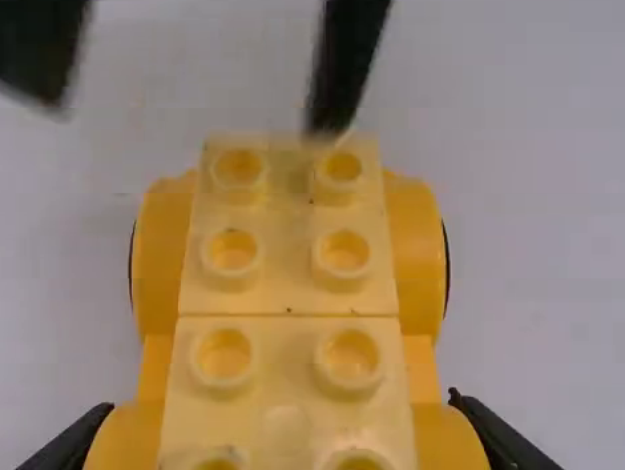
> Could you estimate how far the spot at pixel (463, 27) is from the camera? Answer in a sentence.
The depth is 18.8 cm.
> Say the depth of the spot at pixel (579, 360). Answer in a sentence.
I'd estimate 11.4 cm.
> Work out how far the spot at pixel (259, 324) is from the camera's viewpoint. Answer in a sentence.
It's 7.0 cm away.
> When you look at this picture and think about how far things are from the camera, which would you say is nearer, the spot at pixel (170, 100) or the spot at pixel (329, 460)? Tell me briefly.
The spot at pixel (329, 460), I think.
> Guess how far the spot at pixel (504, 205) is from the lens. Answer in a sentence.
The depth is 13.9 cm.
> How far from the camera would you say the spot at pixel (105, 75) is? Answer in a sentence.
Its depth is about 16.6 cm.
> Distance, the spot at pixel (105, 75) to the spot at pixel (329, 460)? Tell me briefly.
Close to 14.9 cm.
